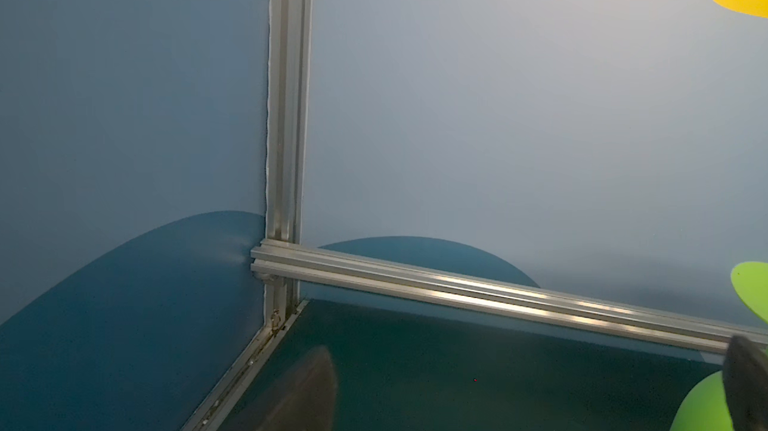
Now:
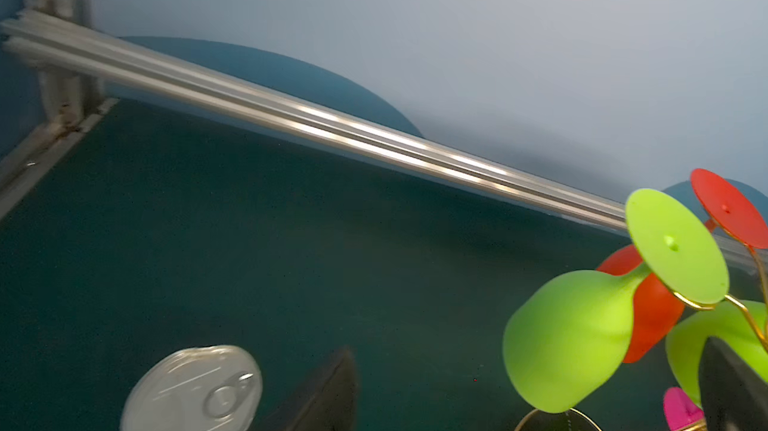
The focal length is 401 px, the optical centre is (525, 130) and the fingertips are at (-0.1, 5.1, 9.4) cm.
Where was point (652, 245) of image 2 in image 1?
out of view
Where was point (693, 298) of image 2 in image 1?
out of view
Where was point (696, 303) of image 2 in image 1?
out of view
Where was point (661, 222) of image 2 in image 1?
out of view
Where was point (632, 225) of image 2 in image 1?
[744, 295]
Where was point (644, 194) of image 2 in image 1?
[749, 265]
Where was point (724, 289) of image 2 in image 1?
out of view
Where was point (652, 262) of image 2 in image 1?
out of view
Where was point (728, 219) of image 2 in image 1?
out of view
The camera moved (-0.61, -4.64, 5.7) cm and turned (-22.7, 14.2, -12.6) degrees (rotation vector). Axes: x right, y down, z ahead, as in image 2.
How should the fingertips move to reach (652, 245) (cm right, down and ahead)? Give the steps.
Match in image 1: out of view, so can't triangulate
Depth ≈ 23.0 cm
Right of the camera ≈ 7.3 cm
Down from the camera ≈ 6.1 cm
Offset = (right, down, depth) − fingertips = (7.3, 6.1, 23.0) − (-0.1, 5.1, 9.4) = (7.4, 1.0, 13.6) cm
Between the fingers? no
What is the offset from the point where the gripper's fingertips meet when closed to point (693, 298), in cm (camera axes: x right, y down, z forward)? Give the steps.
Match in image 1: out of view, so can't triangulate
Depth ≈ 21.6 cm
Right of the camera ≈ 9.0 cm
Down from the camera ≈ 8.4 cm
Offset = (right, down, depth) − fingertips = (9.0, 8.4, 21.6) − (-0.1, 5.1, 9.4) = (9.1, 3.3, 12.2) cm
Between the fingers? no
